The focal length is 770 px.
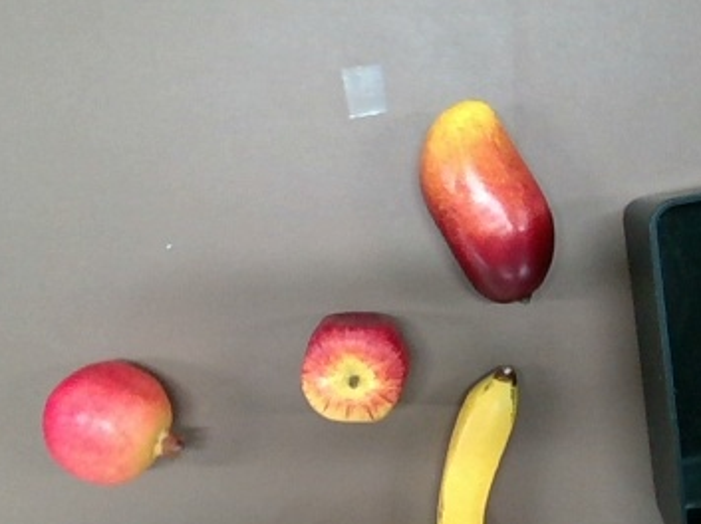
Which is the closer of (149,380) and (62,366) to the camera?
(149,380)

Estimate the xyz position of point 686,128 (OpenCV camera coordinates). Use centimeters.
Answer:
(20.8, -8.3, 47.3)

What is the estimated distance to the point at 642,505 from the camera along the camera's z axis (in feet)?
1.690

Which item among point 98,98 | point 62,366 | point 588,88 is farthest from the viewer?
point 62,366

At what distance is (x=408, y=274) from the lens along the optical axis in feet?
1.660

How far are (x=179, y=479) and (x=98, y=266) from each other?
0.159 m

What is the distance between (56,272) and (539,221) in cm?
31.9

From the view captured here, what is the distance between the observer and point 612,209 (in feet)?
1.594

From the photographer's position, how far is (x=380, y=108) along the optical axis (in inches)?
19.32

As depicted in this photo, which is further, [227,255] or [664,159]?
[227,255]

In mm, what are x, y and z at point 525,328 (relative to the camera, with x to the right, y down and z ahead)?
(116, 44, 504)

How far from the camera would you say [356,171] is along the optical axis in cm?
49.9

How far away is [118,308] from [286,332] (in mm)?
115

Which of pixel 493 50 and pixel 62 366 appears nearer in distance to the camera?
pixel 493 50

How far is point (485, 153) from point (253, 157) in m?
0.151

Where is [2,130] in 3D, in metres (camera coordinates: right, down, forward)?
(-0.222, -0.083, 0.517)

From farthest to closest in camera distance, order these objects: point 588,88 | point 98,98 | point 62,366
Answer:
1. point 62,366
2. point 98,98
3. point 588,88

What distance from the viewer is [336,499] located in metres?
0.537

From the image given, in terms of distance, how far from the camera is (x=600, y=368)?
503 millimetres

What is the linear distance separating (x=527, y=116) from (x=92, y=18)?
27.5 cm

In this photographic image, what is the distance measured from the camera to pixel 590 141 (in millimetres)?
480

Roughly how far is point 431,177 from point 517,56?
0.096m

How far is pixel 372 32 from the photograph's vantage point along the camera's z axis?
48.4 cm
